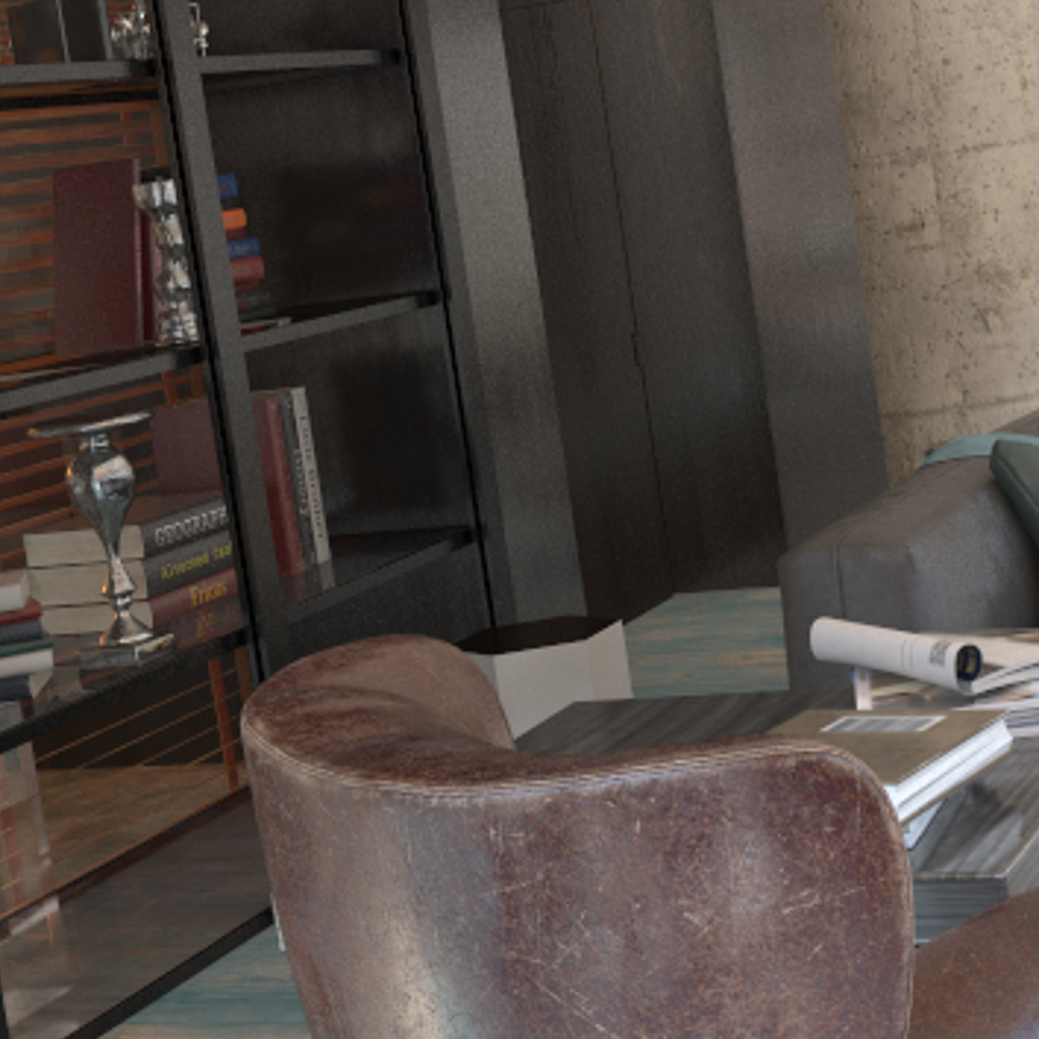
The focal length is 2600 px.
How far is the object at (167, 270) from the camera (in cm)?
483.4
